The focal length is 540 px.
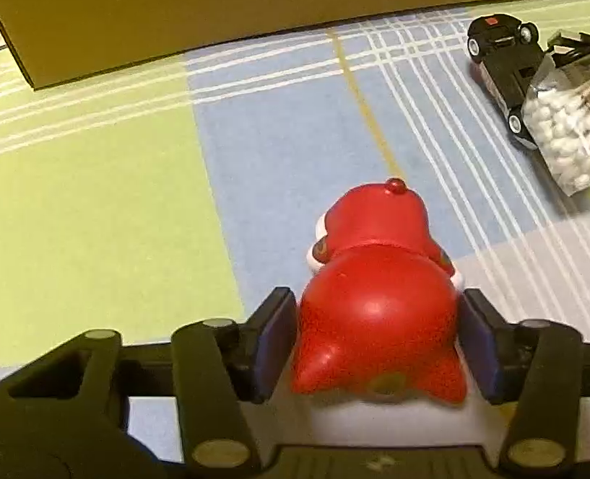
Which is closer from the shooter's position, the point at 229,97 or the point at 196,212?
the point at 196,212

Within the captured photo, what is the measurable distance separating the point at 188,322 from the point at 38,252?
0.069 meters

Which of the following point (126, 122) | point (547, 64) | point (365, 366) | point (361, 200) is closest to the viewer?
point (365, 366)

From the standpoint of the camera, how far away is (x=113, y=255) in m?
0.196

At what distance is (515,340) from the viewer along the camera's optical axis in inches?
4.11

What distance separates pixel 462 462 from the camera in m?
0.061

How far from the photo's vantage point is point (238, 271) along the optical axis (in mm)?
192

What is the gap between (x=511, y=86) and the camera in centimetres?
20.1

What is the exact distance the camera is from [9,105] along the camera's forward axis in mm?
228

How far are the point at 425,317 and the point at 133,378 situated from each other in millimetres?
70

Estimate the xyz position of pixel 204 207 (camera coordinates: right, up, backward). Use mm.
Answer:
(-35, 12, -204)

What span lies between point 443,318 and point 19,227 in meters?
0.167

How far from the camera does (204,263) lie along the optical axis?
194mm

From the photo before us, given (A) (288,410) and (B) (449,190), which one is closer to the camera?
(A) (288,410)

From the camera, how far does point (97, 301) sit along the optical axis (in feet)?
0.617

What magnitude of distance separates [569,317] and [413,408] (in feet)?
0.223

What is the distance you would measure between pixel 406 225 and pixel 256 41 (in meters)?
0.133

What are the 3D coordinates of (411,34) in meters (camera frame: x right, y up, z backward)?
(0.055, 0.098, -0.240)

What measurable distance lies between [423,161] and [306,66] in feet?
0.229

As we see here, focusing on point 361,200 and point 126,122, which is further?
point 126,122

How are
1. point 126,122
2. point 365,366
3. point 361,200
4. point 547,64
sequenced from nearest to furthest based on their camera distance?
point 365,366, point 361,200, point 547,64, point 126,122

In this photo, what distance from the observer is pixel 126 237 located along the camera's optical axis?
0.199m

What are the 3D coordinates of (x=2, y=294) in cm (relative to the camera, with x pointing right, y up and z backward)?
(-11.5, -2.5, -18.9)
